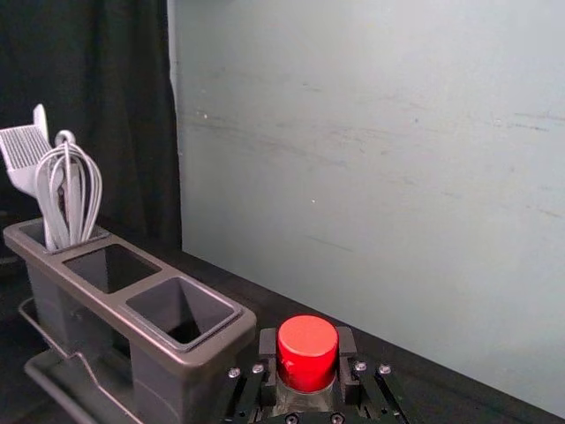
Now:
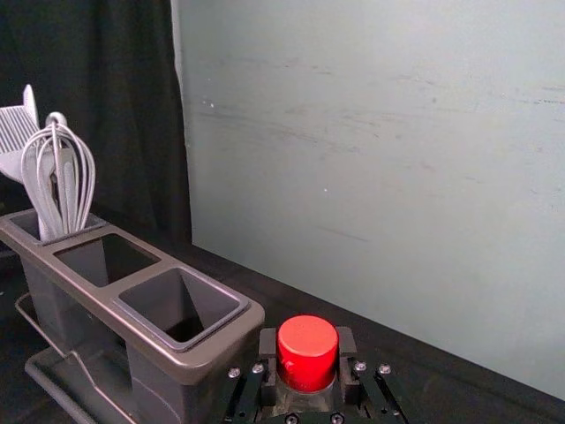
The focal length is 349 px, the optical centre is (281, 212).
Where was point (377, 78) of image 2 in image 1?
[364, 97]
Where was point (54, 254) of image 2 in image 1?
[63, 263]
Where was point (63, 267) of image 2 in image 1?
[71, 274]
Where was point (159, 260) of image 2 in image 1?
[160, 269]
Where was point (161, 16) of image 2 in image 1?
[158, 29]
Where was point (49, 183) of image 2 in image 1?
[57, 195]
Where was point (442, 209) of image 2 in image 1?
[423, 223]
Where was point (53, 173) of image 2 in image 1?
[60, 187]
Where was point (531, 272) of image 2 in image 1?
[504, 283]
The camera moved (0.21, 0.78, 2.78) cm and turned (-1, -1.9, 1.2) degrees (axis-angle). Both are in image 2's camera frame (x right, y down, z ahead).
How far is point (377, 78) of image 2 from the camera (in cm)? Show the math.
Same point in image 1: (364, 97)
Lens distortion: small
Without the rotation = (364, 97) rotated by (1, 1.9, -1.2) degrees = (374, 87)
Shift in y = 87 - 78 = 9 px, too small to triangulate
Estimated depth ≈ 63.4 cm
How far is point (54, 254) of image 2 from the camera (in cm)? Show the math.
Same point in image 1: (63, 263)
Lens distortion: small
Without the rotation = (63, 263) rotated by (1, 1.9, -1.2) degrees = (80, 260)
Shift in x = 80 - 54 = 26 px
Pixels from centre = 80 - 281 = -201 px
Depth = (focal length * move right - pixels from centre * move ahead) / shift = (349 * 0.21 - (-201) * 2.78) / 26 = (73.29 - (-558.78)) / 26 = 632.07 / 26 = 24.3 cm
